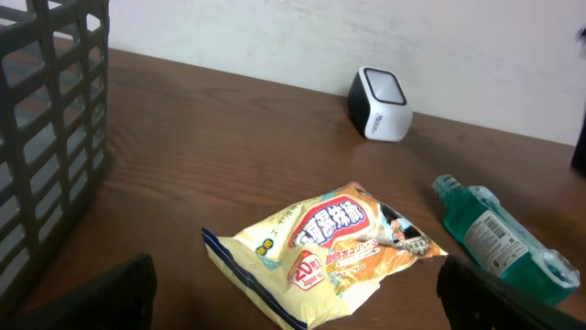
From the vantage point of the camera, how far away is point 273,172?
0.380m

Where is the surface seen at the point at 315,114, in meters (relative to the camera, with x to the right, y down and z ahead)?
(0.037, -0.093, 0.537)

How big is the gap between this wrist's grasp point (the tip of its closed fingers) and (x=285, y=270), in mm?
155

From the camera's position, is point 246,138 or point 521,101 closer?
point 246,138

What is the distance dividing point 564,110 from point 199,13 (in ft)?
2.821

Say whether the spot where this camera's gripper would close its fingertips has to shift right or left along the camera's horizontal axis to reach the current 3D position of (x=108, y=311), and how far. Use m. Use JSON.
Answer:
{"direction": "left", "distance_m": 0.046}

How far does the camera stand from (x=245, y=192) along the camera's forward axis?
1.117 ft

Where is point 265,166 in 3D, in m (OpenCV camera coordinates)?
(-0.039, 0.001, 0.385)

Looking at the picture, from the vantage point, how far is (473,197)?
345 millimetres

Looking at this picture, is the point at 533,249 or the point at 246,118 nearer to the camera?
the point at 533,249

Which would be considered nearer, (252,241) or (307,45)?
(252,241)

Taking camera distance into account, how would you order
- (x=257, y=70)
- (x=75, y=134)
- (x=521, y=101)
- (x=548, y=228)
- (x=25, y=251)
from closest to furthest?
(x=25, y=251), (x=75, y=134), (x=548, y=228), (x=257, y=70), (x=521, y=101)

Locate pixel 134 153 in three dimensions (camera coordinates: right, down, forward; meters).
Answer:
(-0.184, -0.014, 0.339)

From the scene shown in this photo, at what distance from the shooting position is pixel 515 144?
27.61 inches

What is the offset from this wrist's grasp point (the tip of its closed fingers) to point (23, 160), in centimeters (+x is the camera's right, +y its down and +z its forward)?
(-14.0, -3.6, 5.7)

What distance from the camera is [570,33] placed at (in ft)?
1.963

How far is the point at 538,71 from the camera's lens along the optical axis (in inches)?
25.38

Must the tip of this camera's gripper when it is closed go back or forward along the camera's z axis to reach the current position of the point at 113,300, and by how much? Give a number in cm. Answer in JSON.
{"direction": "back", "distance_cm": 2.0}

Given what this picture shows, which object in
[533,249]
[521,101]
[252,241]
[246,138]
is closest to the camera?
[252,241]

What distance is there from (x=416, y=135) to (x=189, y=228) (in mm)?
474

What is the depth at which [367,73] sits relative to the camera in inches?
20.57

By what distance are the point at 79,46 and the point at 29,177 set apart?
0.085 meters

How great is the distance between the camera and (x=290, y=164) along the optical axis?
403 millimetres

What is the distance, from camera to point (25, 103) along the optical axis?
0.537 feet

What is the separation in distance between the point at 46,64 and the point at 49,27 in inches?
0.73

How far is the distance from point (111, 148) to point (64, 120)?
144 mm

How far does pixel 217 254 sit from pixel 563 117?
900 millimetres
